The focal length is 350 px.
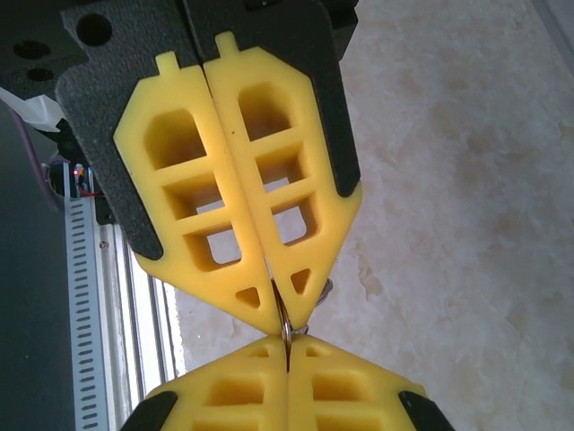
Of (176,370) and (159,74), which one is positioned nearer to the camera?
(159,74)

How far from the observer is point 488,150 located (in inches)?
21.28

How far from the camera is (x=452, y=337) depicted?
18.17 inches

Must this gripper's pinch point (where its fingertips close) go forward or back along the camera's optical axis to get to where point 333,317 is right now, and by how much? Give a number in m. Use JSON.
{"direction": "forward", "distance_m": 0.376}

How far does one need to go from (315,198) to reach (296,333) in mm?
35

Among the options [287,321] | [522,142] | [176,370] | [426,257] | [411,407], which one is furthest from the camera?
[522,142]

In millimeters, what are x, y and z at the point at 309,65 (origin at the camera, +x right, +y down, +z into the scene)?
(5, -31, 70)

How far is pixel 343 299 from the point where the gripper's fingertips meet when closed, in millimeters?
397

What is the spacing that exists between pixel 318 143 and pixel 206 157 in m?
0.02

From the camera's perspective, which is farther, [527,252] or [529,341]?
[527,252]

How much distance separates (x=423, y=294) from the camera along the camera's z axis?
0.48 m

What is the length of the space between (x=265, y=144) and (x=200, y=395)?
50 mm

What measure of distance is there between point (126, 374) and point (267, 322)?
45.3cm

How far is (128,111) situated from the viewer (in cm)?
6.7

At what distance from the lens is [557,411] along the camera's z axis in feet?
1.43

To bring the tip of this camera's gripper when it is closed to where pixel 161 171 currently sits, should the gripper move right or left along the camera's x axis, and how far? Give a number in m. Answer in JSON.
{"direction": "left", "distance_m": 0.026}

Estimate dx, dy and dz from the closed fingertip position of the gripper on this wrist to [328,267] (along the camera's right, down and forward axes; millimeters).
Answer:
(9, -24, -10)

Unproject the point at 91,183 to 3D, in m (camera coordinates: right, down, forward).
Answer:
(-0.292, -0.053, 0.522)

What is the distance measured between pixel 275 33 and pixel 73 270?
527mm

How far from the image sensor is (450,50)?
0.60 m

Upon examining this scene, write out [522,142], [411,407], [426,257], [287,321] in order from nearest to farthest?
[411,407], [287,321], [426,257], [522,142]

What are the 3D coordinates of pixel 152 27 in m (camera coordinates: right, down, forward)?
(-0.025, -0.035, 0.064)

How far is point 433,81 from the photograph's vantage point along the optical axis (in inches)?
22.75

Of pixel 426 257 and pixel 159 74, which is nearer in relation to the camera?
pixel 159 74

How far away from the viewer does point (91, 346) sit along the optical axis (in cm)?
46.0

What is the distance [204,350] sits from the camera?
0.46 m

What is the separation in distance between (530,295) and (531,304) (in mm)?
12
